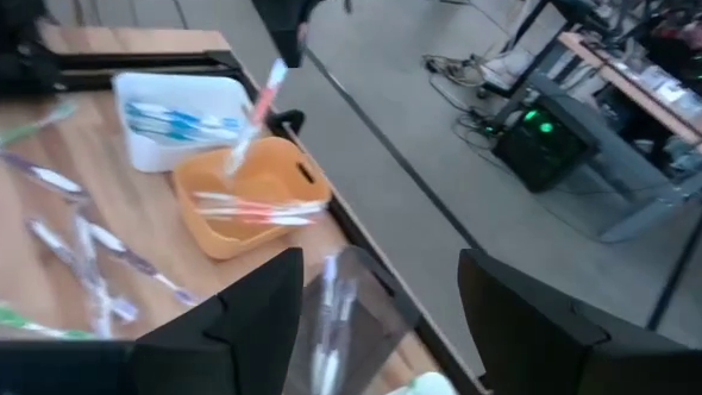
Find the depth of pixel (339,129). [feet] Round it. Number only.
8

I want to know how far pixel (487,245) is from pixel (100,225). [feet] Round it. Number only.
7

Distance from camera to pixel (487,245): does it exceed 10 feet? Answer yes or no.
No.

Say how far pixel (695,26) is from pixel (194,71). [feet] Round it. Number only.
11

